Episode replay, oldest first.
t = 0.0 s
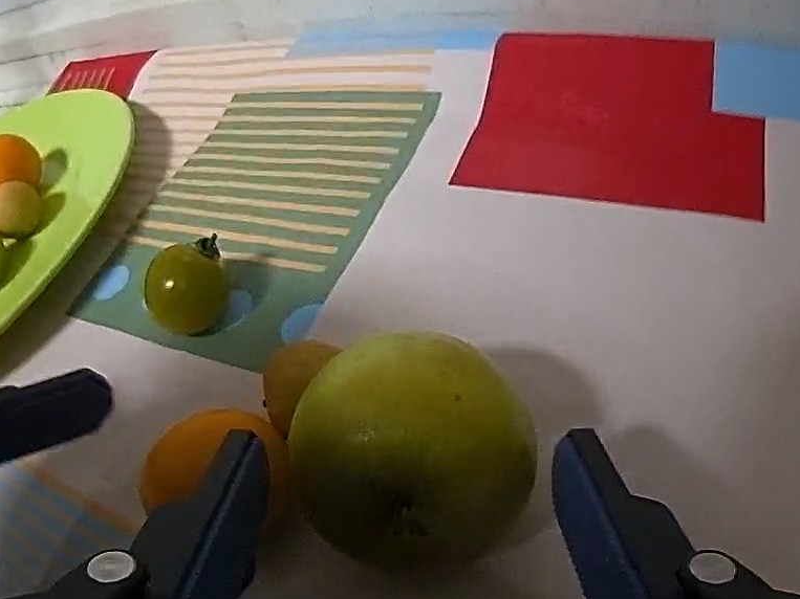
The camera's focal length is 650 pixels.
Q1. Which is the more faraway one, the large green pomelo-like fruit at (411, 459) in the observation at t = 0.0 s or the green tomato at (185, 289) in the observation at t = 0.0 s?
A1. the green tomato

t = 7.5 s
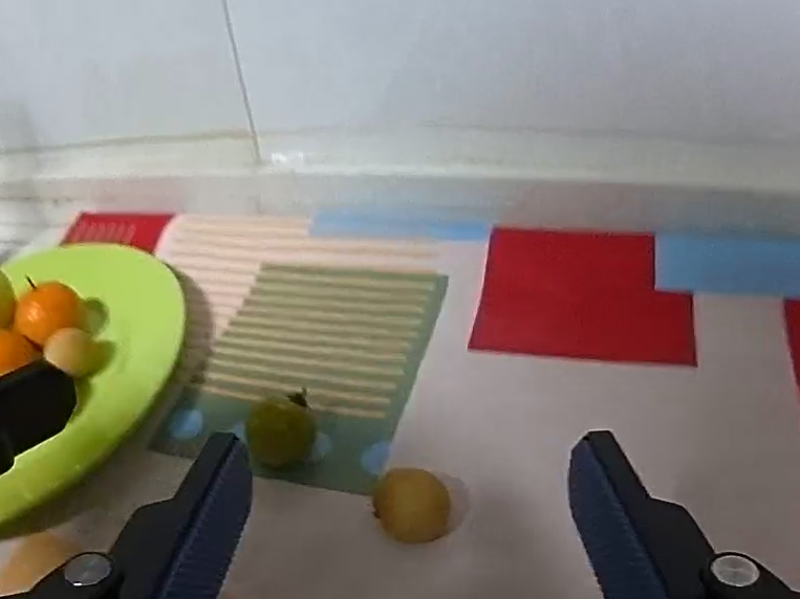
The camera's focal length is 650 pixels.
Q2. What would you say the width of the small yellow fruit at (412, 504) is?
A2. about 3 cm

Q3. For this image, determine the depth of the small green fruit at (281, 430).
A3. about 24 cm

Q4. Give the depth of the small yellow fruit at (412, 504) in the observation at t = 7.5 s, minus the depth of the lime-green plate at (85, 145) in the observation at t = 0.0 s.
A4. -8 cm

